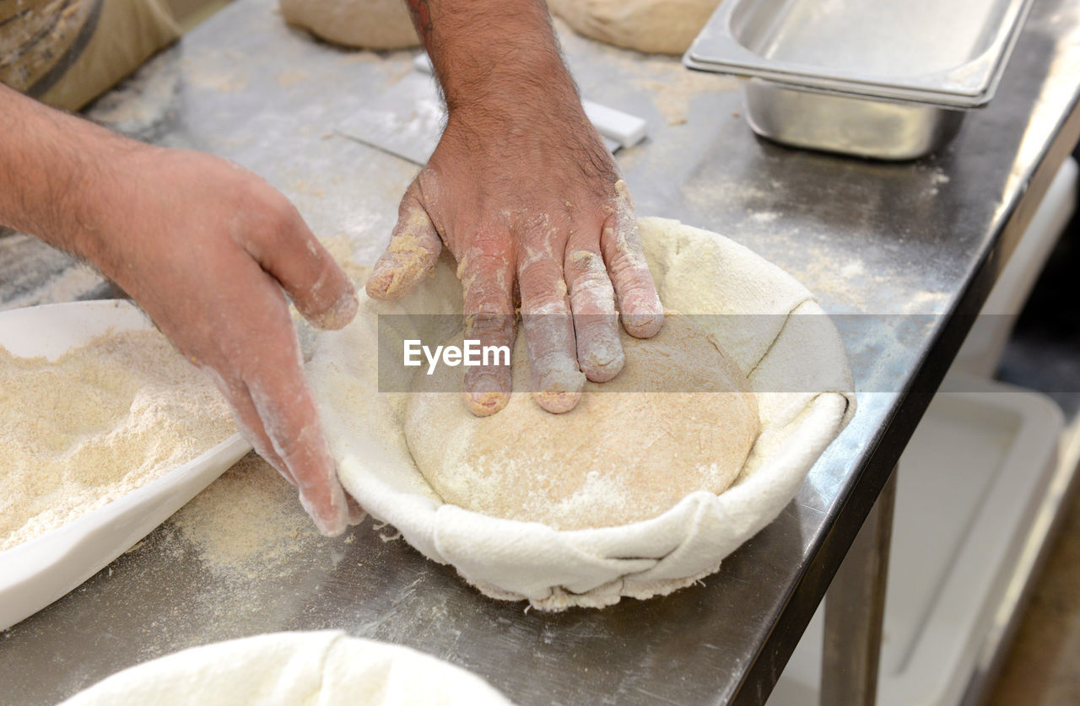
Operator: Estimate how far from the lens the dough ball seen at (x=593, y=437) is. I need it in centimeters. Round it. Just the number.
Robot: 57
Operator: What's the span of the dough ball seen at (x=593, y=437) along its longest direction? I need it in centimeters. Round it. Just the number.
Robot: 17
